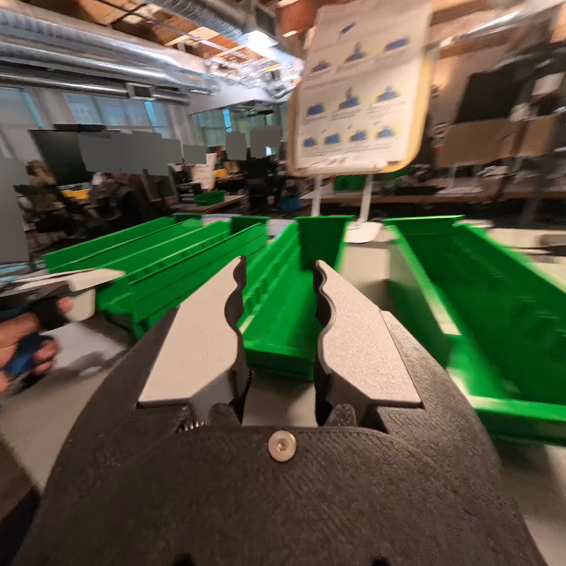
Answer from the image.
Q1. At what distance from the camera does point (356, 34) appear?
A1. 568 millimeters from the camera.

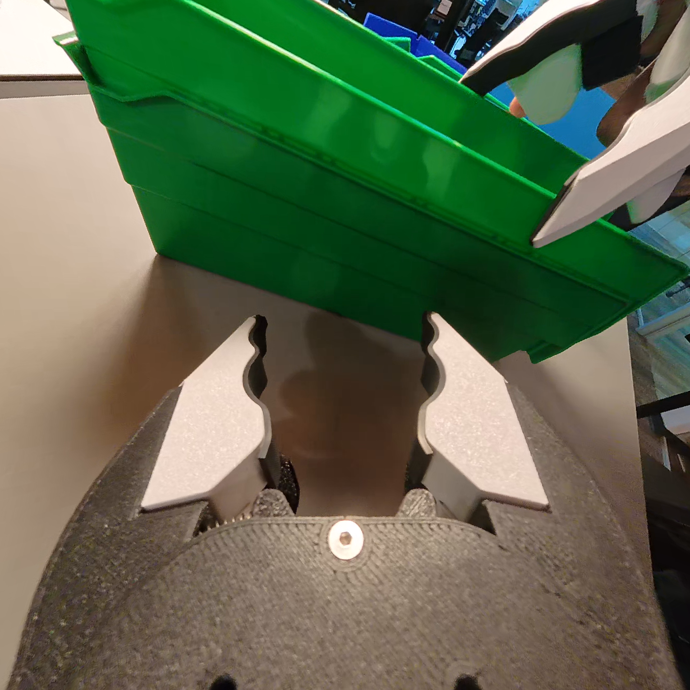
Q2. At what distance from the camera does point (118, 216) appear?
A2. 192 millimeters from the camera.

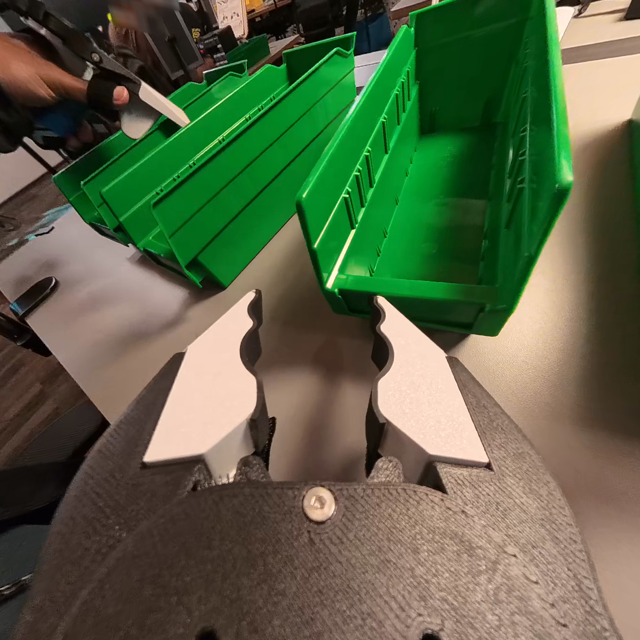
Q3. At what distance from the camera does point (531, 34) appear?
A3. 197 millimeters from the camera.

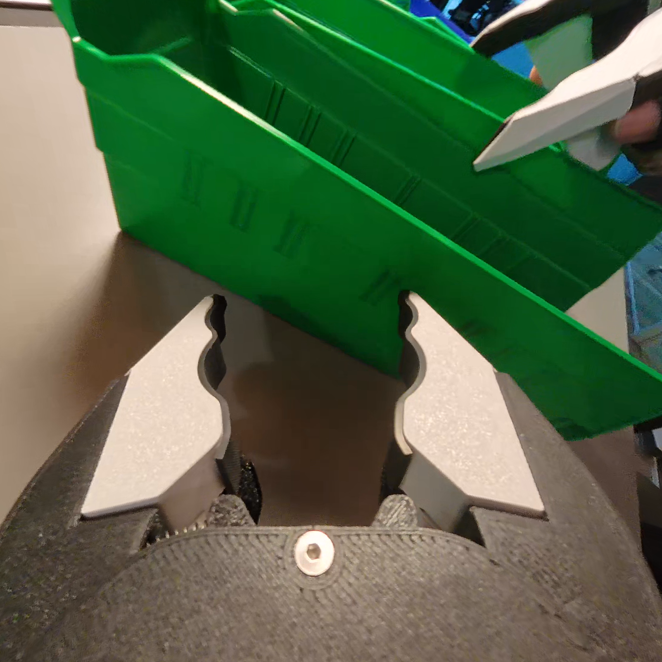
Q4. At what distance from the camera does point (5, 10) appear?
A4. 220 millimeters from the camera.

